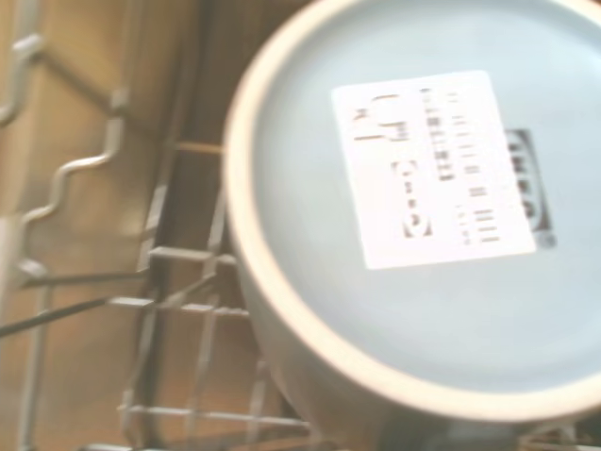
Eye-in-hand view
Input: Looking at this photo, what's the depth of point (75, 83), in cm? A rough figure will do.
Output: Roughly 33 cm.
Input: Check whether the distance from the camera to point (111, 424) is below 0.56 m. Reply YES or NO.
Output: YES.
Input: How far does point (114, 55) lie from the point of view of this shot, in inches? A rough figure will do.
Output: Around 13 in.
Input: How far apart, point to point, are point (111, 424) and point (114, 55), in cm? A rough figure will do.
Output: ~22 cm
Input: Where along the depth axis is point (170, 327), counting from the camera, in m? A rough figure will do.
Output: Depth: 0.34 m.
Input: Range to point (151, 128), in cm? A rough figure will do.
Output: Approximately 34 cm.
